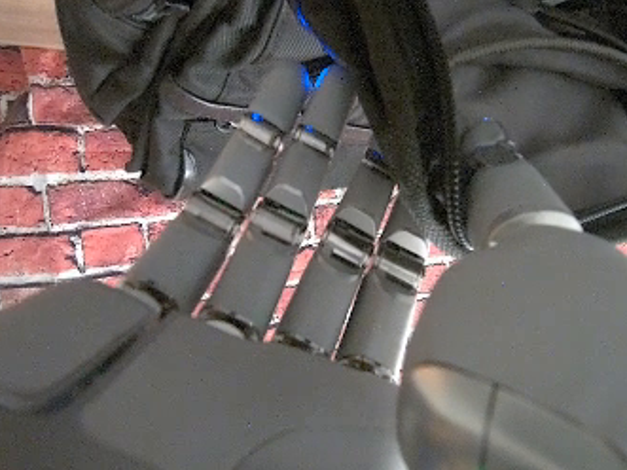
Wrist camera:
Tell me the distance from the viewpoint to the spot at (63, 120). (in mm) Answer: around 679 mm
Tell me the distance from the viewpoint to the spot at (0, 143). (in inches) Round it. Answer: around 27 in
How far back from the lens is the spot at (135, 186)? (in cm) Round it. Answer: around 71 cm
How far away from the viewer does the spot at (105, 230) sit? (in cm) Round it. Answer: around 70 cm
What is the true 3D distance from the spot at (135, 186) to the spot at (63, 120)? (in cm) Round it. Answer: around 13 cm
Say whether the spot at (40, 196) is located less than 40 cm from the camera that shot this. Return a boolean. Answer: false
